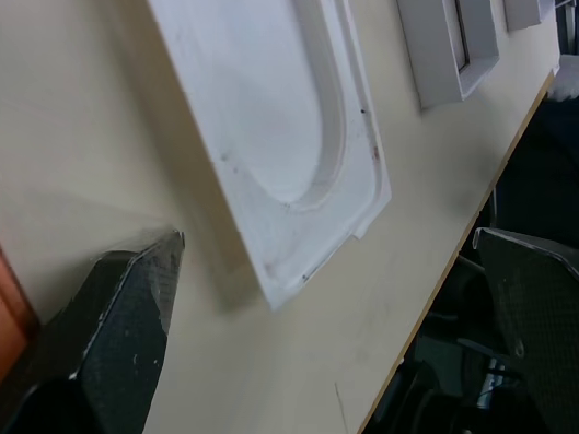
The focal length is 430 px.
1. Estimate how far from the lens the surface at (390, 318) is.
0.184 m
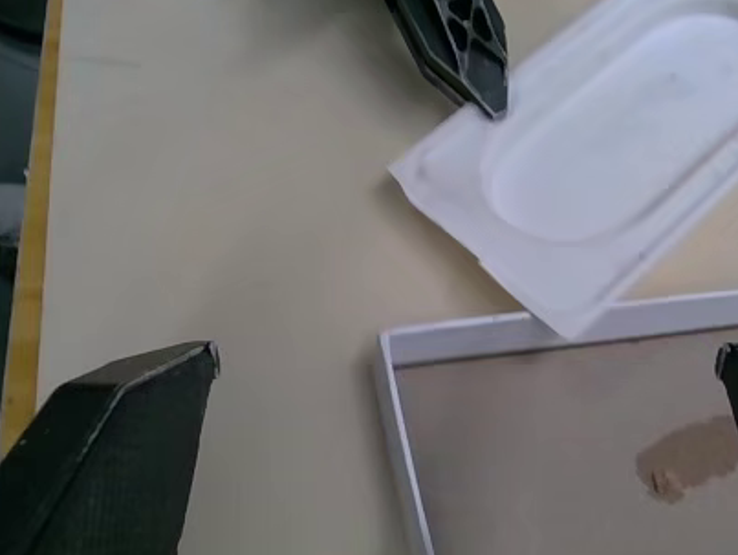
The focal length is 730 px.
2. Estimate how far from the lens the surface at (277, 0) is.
0.326 m
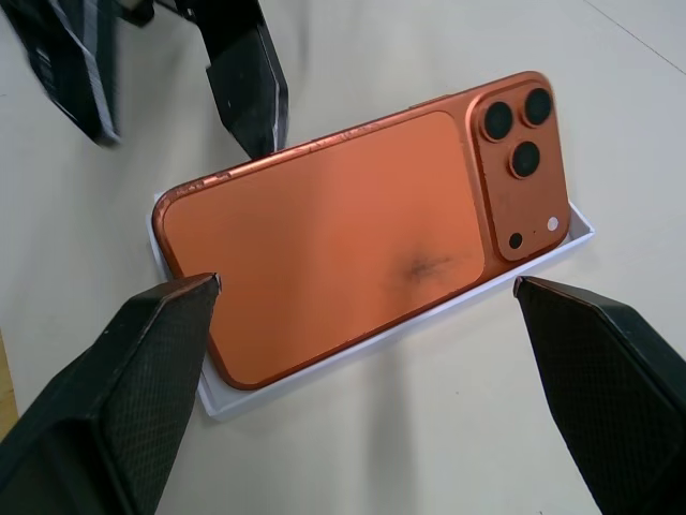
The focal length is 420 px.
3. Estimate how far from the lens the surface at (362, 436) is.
0.164 m
